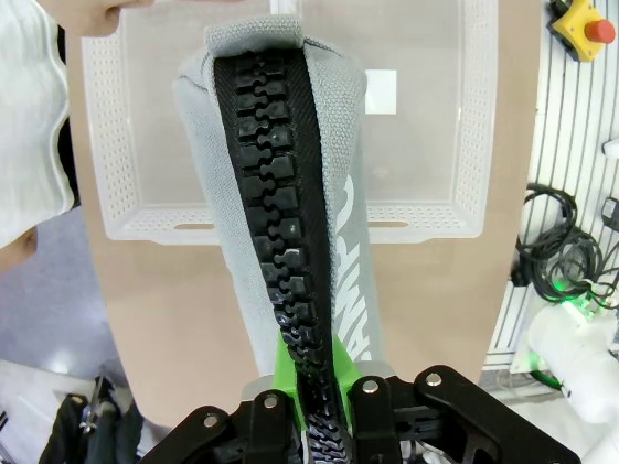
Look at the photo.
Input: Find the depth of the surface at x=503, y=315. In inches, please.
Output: 25.3
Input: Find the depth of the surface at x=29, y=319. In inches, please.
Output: 54.9
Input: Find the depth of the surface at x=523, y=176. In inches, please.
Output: 18.5
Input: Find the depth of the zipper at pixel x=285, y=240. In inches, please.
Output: 4.2
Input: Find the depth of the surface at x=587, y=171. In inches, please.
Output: 21.3
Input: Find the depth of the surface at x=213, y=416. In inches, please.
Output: 4.2
